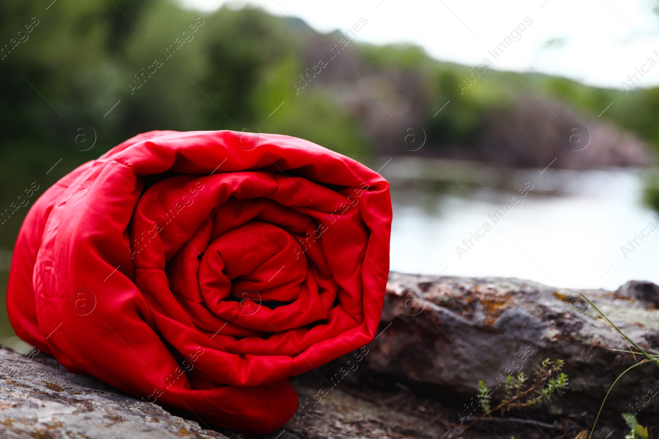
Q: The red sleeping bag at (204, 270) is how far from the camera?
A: 48.1 centimeters
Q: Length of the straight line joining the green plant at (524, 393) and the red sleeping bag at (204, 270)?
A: 29.0 centimeters
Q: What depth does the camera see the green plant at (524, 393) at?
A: 55.2 centimeters
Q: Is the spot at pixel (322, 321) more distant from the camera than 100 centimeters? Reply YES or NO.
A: NO
